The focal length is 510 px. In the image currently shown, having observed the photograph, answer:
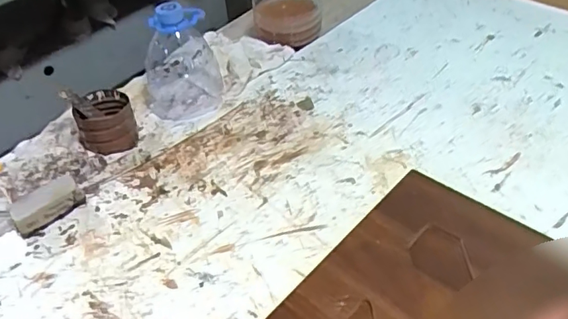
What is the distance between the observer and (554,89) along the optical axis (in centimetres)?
64.1

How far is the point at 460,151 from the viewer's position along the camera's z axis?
574 millimetres

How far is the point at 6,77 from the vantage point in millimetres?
1594

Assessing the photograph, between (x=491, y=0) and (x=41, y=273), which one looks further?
(x=491, y=0)

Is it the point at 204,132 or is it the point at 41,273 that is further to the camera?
the point at 204,132

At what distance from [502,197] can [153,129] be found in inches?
16.36

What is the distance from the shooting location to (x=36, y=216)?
1.712 ft

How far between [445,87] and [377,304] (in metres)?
0.376

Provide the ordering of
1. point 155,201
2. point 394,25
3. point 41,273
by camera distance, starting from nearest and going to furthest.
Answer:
point 41,273 → point 155,201 → point 394,25

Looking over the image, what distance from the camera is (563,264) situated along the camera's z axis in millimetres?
371

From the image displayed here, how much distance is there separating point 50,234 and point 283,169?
0.253 metres

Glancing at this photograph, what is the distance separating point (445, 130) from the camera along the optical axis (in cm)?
59.9

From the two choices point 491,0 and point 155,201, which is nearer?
point 155,201

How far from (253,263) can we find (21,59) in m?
1.462

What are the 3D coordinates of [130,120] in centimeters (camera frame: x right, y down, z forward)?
(-18.3, -4.7, 60.9)

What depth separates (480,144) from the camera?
577mm

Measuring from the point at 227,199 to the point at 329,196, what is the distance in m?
0.108

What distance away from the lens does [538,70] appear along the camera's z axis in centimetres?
66.8

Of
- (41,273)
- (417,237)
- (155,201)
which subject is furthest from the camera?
(155,201)

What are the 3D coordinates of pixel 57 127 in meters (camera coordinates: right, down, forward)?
(-0.294, -0.042, 0.662)

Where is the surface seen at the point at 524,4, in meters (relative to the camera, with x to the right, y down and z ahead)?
(0.370, -0.239, 0.787)

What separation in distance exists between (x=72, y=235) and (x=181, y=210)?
11.3cm

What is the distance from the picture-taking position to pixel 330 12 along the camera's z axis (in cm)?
78.5
